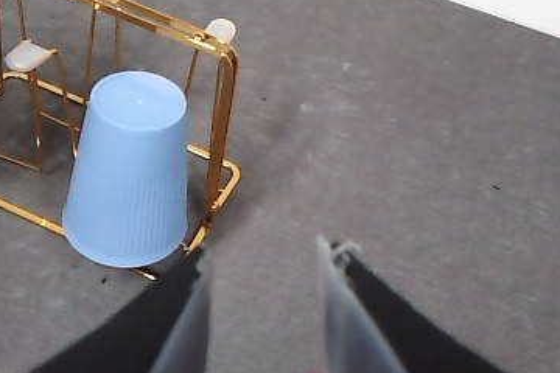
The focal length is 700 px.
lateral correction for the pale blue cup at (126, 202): Left.
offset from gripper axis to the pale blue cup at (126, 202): Left: 8.8 centimeters, down: 11.8 centimeters.
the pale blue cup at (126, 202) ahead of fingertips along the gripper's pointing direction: 25.2 centimeters.
